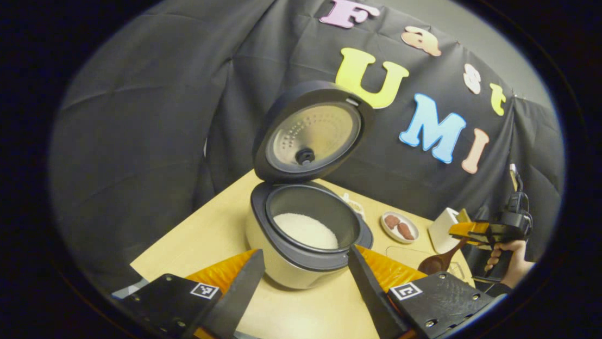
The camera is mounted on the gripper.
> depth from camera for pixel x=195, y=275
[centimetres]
Pixel x=195, y=275 sits about 7.9cm away.
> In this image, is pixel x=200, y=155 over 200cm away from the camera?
nope
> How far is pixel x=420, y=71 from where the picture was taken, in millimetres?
595mm from the camera.
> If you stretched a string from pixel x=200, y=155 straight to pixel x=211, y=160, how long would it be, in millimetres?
Estimated: 138mm.
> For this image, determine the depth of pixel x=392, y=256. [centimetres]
The depth is 46.4cm.
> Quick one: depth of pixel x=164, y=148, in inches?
It's roughly 23.0in from the lens.
